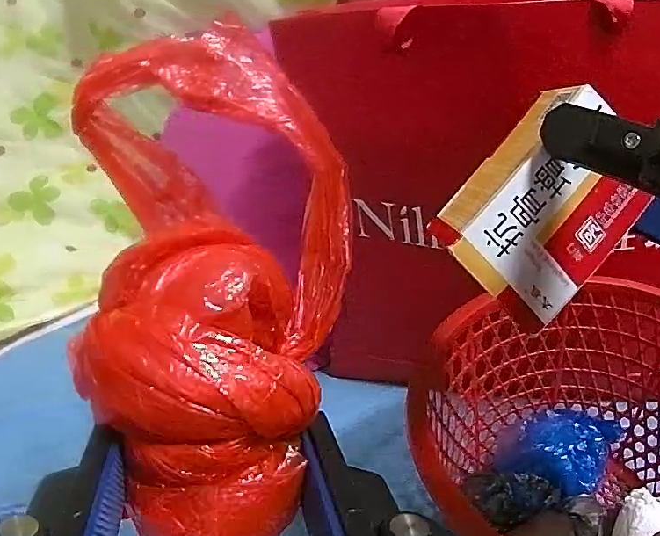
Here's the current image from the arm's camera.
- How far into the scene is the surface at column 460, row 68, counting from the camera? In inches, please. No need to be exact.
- It's roughly 12 inches from the lens.
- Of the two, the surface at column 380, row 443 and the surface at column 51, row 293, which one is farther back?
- the surface at column 51, row 293
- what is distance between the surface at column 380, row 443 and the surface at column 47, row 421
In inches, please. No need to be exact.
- They're about 14 inches apart.
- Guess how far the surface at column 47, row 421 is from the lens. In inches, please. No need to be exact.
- Estimated at 20 inches.
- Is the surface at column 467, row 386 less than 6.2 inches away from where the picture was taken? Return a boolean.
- False
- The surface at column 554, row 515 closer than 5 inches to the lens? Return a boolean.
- False
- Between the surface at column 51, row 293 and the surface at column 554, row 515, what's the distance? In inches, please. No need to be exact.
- The distance is about 32 inches.
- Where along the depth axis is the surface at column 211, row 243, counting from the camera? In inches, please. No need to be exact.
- Looks like 5 inches.
